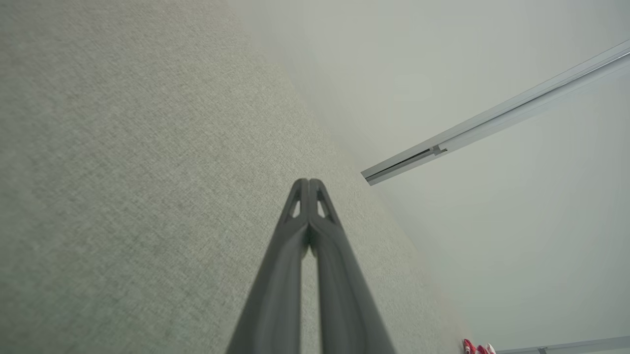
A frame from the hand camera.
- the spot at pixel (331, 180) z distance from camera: 33.4 centimetres
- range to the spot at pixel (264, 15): 66.2 centimetres
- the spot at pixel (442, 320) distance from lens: 42.8 centimetres
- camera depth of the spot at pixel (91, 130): 13.7 centimetres
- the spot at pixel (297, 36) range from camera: 66.6 centimetres
